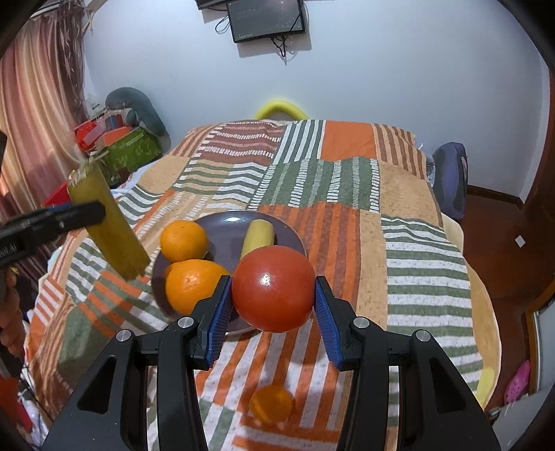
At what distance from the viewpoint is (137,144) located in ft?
4.112

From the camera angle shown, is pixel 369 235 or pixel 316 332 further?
pixel 369 235

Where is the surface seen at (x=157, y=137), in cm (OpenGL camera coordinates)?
(-90.7, 73.5, -142.5)

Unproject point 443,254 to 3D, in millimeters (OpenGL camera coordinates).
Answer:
(226, -32, -215)

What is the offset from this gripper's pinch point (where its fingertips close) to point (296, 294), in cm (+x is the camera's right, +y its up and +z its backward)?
(1.0, 0.6, 3.2)

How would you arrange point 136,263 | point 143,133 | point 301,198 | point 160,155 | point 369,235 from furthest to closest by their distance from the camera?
point 160,155 > point 143,133 > point 301,198 > point 369,235 > point 136,263

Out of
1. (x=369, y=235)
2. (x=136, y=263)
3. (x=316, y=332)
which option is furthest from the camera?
(x=369, y=235)

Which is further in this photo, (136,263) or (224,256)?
(224,256)

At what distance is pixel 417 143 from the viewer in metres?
1.021

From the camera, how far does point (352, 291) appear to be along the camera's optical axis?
21.0 centimetres

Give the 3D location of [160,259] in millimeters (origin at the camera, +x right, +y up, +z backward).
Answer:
(-148, -40, -258)

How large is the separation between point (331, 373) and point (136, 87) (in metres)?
1.903

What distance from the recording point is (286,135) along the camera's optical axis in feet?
1.623

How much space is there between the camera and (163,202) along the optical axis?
0.385m

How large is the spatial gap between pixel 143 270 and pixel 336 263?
0.205m

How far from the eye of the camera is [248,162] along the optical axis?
43.7 cm

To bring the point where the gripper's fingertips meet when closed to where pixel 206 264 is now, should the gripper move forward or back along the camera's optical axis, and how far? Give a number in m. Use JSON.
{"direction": "forward", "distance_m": 0.058}

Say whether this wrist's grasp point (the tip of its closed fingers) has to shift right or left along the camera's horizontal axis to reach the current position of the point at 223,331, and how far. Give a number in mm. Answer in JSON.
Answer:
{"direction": "left", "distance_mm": 23}

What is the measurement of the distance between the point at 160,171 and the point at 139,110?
1203 millimetres

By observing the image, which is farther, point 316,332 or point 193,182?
point 193,182

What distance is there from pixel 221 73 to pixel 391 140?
1144 mm

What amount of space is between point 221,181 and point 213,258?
199 mm

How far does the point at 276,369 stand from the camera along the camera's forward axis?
171 millimetres

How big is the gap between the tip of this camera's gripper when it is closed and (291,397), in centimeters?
10.4

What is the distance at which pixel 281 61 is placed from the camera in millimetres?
922

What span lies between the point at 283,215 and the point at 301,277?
231 millimetres

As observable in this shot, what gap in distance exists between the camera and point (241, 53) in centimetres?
92.2
